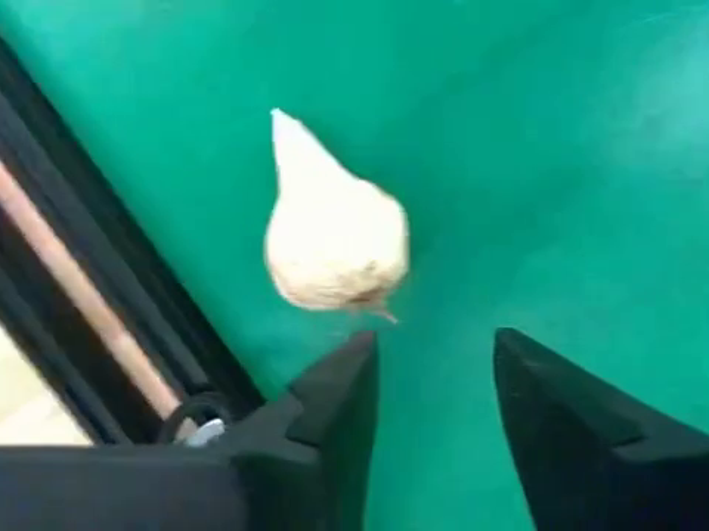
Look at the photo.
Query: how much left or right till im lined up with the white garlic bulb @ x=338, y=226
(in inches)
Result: left 1.1 in
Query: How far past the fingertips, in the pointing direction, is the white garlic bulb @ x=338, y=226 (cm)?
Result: 4.0 cm
